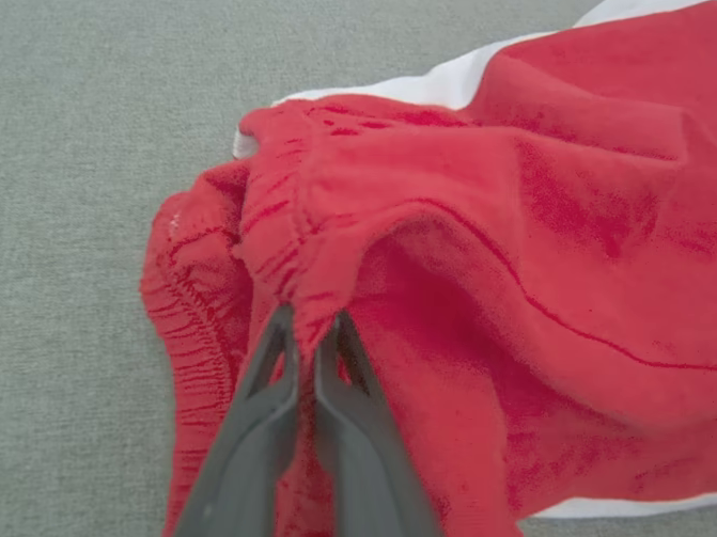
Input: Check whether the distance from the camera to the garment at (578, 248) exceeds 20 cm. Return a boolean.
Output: False
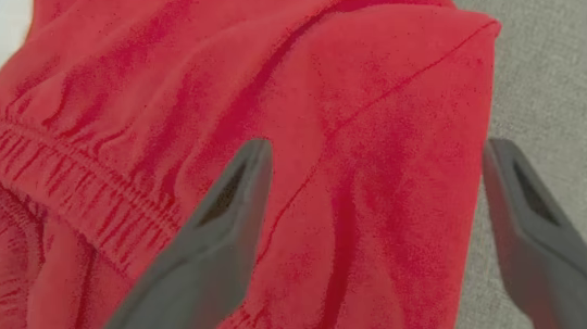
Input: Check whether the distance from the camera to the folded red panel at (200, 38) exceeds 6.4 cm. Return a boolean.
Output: True
